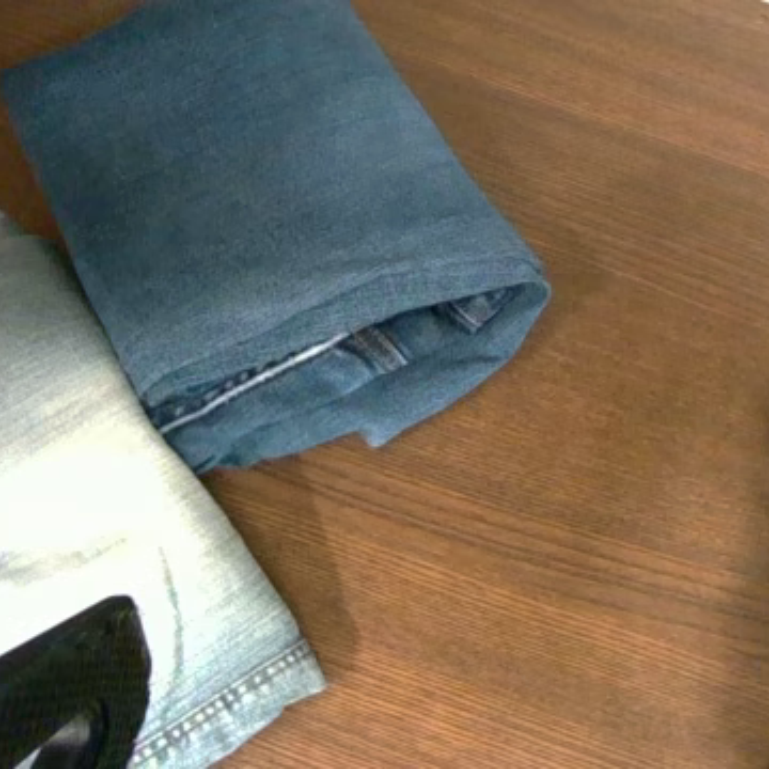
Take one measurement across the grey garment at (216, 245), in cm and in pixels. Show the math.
True span ~ 18.0 cm
Edges: (94, 307), (438, 135)
Span in the image = sqrt((438 - 94)**2 + (307 - 135)**2) = 385 px
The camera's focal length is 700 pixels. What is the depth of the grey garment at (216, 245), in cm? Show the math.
Depth = focal length * true span / span in the image = 700 * 18.0 / 385 = 32.7 cm
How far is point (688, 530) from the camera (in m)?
0.34
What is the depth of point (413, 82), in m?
0.42
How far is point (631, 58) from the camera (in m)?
0.45
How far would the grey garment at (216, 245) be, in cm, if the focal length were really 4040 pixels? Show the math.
Depth = focal length * true span / span in the image = 4040 * 18.0 / 385 = 188.9 cm
